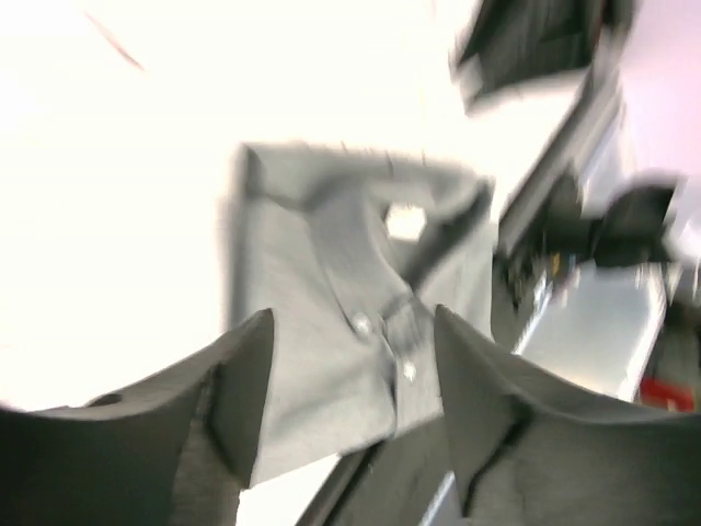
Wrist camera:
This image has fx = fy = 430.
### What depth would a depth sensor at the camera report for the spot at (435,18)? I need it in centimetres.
37.6

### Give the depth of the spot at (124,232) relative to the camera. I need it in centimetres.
23.4

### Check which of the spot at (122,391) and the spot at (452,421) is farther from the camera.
spot at (452,421)

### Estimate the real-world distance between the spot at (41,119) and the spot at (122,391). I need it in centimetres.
19.0

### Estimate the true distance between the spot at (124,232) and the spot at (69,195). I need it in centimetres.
3.1

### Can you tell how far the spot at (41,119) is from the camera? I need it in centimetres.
20.5

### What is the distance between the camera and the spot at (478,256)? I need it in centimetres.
36.9

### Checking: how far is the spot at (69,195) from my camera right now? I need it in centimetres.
21.5

